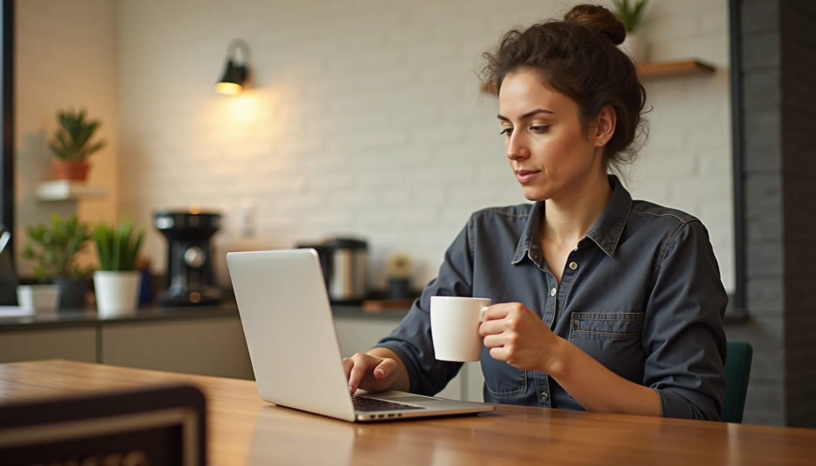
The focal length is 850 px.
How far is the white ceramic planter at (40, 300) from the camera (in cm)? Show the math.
Edges: (17, 299), (59, 299)
Actual size ≈ 15.5 cm
Size in the image = 59 − 17 = 42 px
Depth = focal length × actual size ÷ size in the image = 850 × 15.5 ÷ 42 = 313.7 cm
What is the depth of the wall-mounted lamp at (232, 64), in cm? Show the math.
Edges: (244, 41), (226, 95)
Actual size ≈ 26.4 cm
Size in the image = √((244 − 226)² + (95 − 41)²) = 57 px
Depth = focal length × actual size ÷ size in the image = 850 × 26.4 ÷ 57 = 393.7 cm
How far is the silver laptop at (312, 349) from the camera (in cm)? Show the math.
Edges: (227, 256), (493, 409)
Actual size ≈ 40.7 cm
Size in the image = √((493 − 227)² + (409 − 256)²) = 307 px
Depth = focal length × actual size ÷ size in the image = 850 × 40.7 ÷ 307 = 112.7 cm
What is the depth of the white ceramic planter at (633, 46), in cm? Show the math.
Edges: (626, 37), (647, 58)
Actual size ≈ 9.9 cm
Size in the image = √((647 − 626)² + (58 − 37)²) = 30 px
Depth = focal length × actual size ÷ size in the image = 850 × 9.9 ÷ 30 = 280.5 cm
